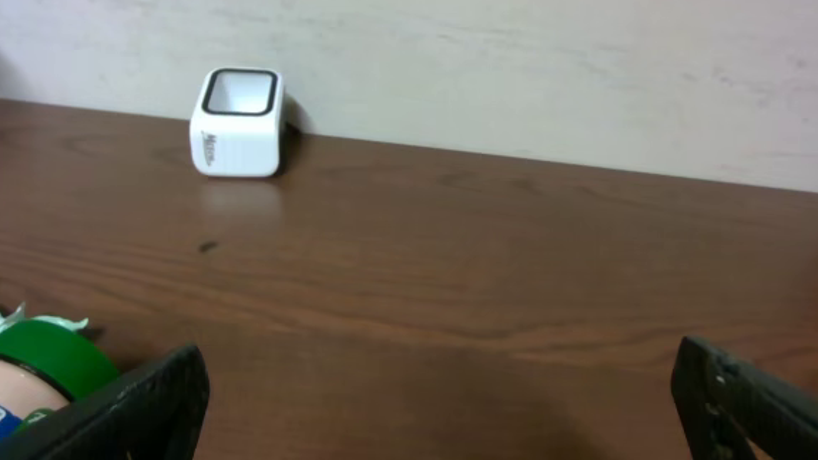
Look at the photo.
Question: How far must the arm move sideways so the gripper is aligned with the green Knorr lid?
(A) left: 19 cm
(B) right: 19 cm
Answer: A

Question: How far is the fingertip position from the white barcode scanner?
(A) 82 cm
(B) 44 cm
Answer: B

